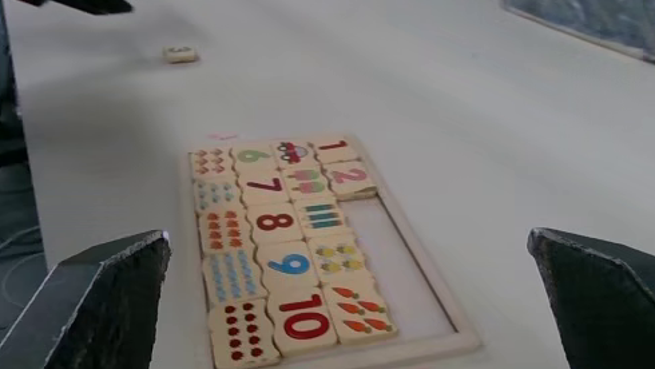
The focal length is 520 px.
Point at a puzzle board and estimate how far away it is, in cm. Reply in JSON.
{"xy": [314, 276], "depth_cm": 26.6}
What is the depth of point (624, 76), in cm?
49.2
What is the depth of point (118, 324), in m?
0.076
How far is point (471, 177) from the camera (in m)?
0.347
